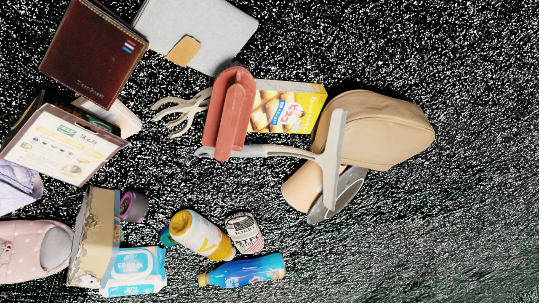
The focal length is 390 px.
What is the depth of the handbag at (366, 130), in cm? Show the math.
Opposite edges: (319, 116), (428, 146)
True span ≈ 19.4 cm
Span in pixels = √((428 - 319)² + (146 - 116)²) = 113 px
Depth = focal length · true span / span in pixels = 390 · 19.4 / 113 = 67.0 cm
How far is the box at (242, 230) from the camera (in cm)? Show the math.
Opposite edges: (235, 213), (253, 253)
True span ≈ 10.0 cm
Span in pixels = √((253 - 235)² + (253 - 213)²) = 44 px
Depth = focal length · true span / span in pixels = 390 · 10.0 / 44 = 88.6 cm
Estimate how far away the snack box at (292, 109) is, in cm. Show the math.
Opposite edges: (252, 106), (322, 106)
True span ≈ 11.2 cm
Span in pixels = 322 - 252 = 70 px
Depth = focal length · true span / span in pixels = 390 · 11.2 / 70 = 62.4 cm
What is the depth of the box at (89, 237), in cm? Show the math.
Opposite edges: (105, 188), (89, 288)
True span ≈ 16.6 cm
Span in pixels = √((105 - 89)² + (288 - 188)²) = 101 px
Depth = focal length · true span / span in pixels = 390 · 16.6 / 101 = 64.1 cm
